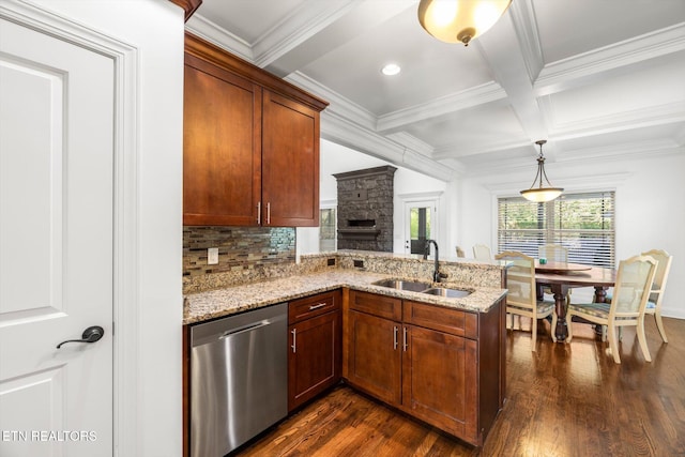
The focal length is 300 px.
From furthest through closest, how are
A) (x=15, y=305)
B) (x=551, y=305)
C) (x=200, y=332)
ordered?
(x=551, y=305)
(x=200, y=332)
(x=15, y=305)

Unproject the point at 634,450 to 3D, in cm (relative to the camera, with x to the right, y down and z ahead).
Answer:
(174, 132, 178)

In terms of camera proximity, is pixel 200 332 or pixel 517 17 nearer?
pixel 200 332

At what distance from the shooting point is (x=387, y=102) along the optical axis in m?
3.29

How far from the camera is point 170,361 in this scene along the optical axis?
4.68ft

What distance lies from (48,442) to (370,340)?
1741 millimetres

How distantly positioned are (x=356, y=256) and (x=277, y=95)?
1.71m

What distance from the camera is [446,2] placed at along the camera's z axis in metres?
1.16

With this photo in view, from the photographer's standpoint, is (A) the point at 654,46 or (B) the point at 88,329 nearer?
(B) the point at 88,329

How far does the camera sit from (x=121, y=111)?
1.29 meters

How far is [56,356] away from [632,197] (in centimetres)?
696

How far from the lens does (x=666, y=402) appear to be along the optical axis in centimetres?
224

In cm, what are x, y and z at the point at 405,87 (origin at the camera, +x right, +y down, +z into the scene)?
(62, -139, 294)

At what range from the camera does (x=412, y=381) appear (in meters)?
2.02

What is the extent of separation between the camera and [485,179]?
20.5 ft

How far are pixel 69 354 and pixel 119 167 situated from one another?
2.58ft

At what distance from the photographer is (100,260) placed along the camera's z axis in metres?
1.27

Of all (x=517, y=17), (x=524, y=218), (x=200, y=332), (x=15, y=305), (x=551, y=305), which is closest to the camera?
(x=15, y=305)

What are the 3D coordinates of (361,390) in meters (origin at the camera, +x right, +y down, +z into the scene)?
(0.15, 1.26, 2.32)

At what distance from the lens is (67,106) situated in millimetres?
1191

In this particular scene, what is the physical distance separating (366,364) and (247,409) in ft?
2.97

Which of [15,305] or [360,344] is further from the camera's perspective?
[360,344]

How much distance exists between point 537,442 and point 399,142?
12.2ft
